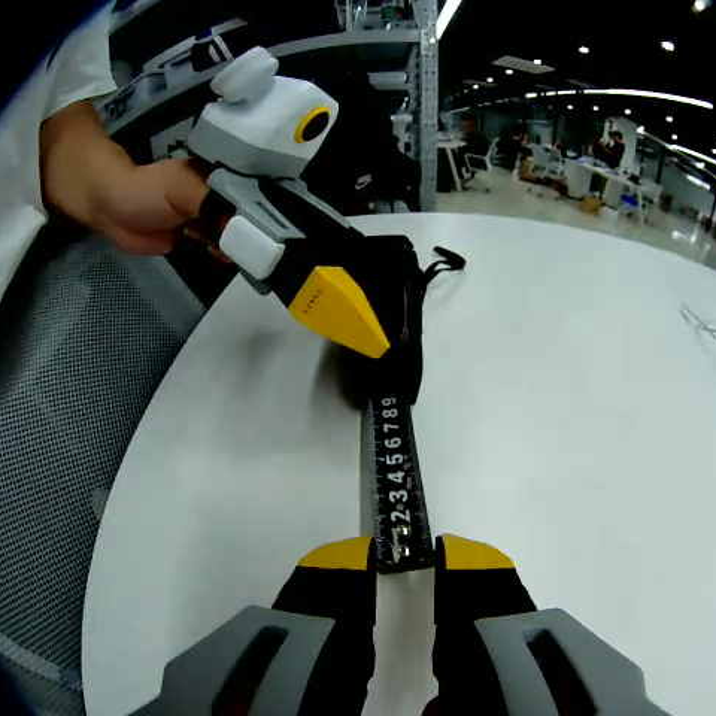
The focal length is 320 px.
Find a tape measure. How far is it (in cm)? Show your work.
Position in the image: (391, 463)
Opposite edges: (370, 486), (421, 478)
Size in pixels = sqrt((421 - 370)^2 + (486 - 478)^2) = 52 px
Actual size ≈ 2.2 cm
Depth = focal length * actual size / size in pixels = 320 * 2.2 / 52 = 13.5 cm
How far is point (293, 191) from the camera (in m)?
0.163
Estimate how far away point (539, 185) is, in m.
3.531
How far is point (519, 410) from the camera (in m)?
0.186
